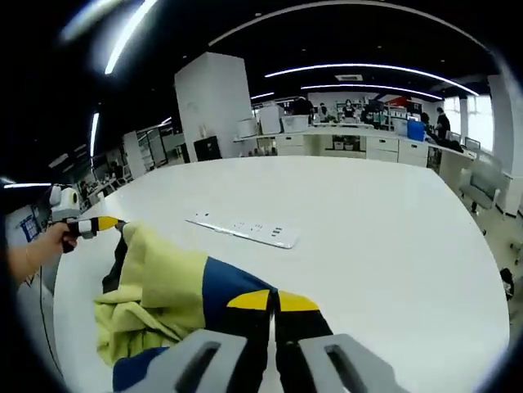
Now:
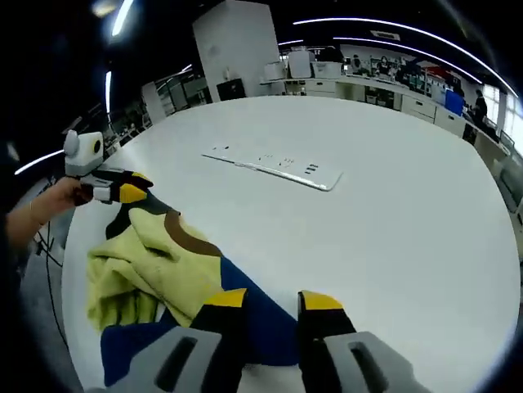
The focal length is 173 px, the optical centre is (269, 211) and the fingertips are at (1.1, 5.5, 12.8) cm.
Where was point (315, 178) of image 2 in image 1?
[279, 239]
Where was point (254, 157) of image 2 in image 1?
[230, 224]
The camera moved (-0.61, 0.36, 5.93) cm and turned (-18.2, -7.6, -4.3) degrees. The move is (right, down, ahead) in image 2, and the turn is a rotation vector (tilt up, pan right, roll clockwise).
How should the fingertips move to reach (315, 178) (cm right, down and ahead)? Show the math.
Same point in image 1: (279, 239)
Lens distortion: too large to triangulate
Estimated depth ≈ 22.9 cm
Right of the camera ≈ 6.3 cm
Down from the camera ≈ -4.4 cm
From the fingertips = (right, down, depth) - fingertips = (6.3, -4.4, 22.9) - (1.1, 5.5, 12.8) = (5.2, -9.9, 10.1) cm
Would closing now pinch that exact spot? no
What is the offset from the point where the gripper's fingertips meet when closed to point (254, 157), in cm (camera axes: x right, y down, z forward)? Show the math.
Same point in image 1: (230, 224)
Lens distortion: small
With the camera's turn undone = (230, 224) rotated by (18.2, 7.6, 4.3) degrees = (254, 166)
Parallax in y = 166 - 157 = 9 px, too small to triangulate
Estimated depth ≈ 29.9 cm
Right of the camera ≈ -2.6 cm
Down from the camera ≈ -9.6 cm
From the fingertips = (right, down, depth) - fingertips = (-2.6, -9.6, 29.9) - (1.1, 5.5, 12.8) = (-3.7, -15.1, 17.1) cm
Would closing now pinch that exact spot? no
